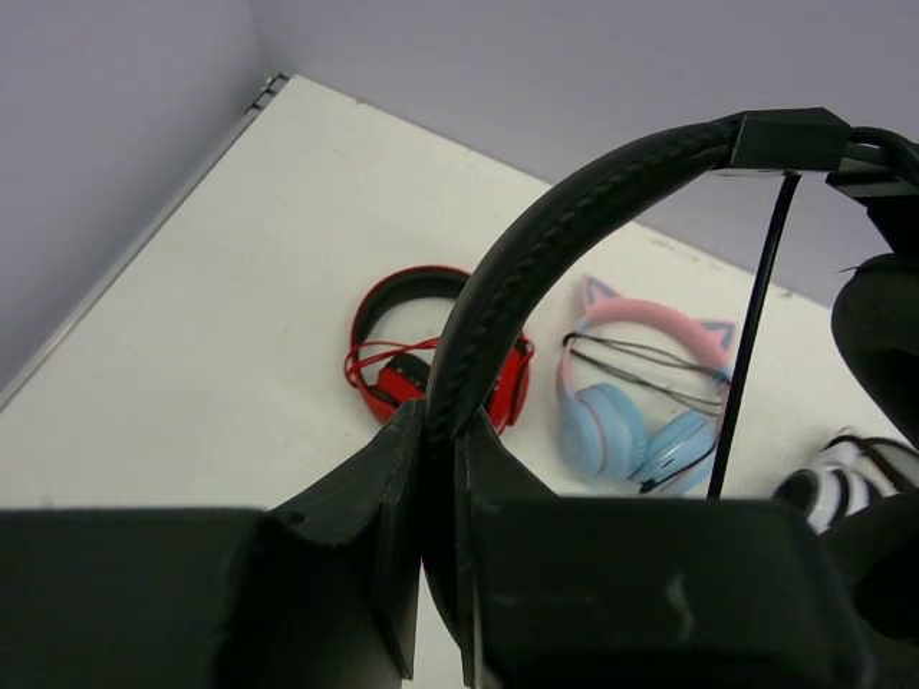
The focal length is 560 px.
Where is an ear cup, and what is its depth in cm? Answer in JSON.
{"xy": [623, 437], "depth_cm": 47.1}
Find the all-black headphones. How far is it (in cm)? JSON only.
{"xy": [869, 164], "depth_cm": 12.0}
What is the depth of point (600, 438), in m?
0.47
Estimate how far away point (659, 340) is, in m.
0.59
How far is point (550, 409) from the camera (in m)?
0.56
